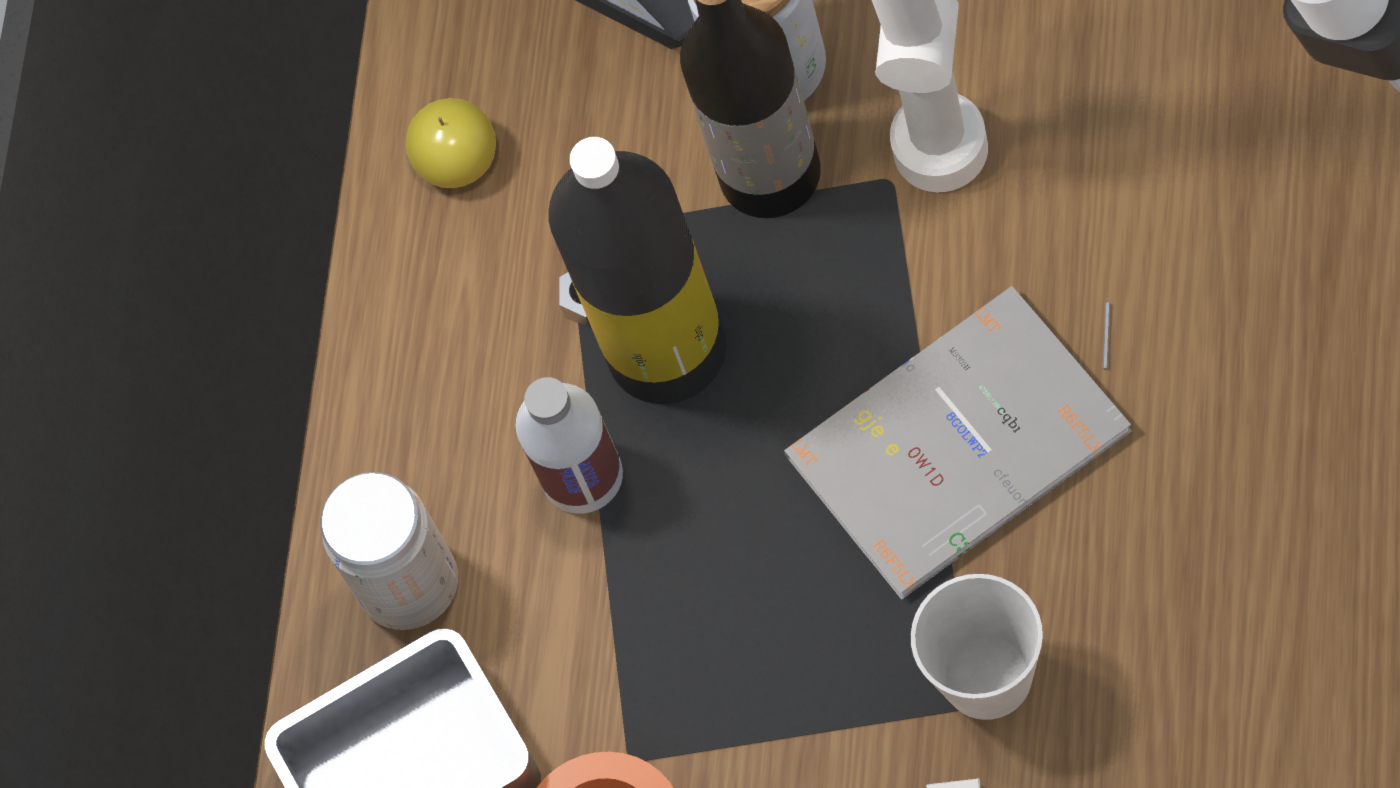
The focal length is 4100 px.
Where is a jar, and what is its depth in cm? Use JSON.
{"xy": [388, 550], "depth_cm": 280.0}
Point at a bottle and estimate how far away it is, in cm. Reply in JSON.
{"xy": [568, 446], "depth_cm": 283.4}
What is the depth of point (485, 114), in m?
3.031
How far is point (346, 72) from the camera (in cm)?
372.8
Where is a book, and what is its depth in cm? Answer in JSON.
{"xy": [957, 441], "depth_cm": 289.5}
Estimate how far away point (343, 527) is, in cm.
281.2
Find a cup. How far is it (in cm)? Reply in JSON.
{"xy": [978, 644], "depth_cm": 284.2}
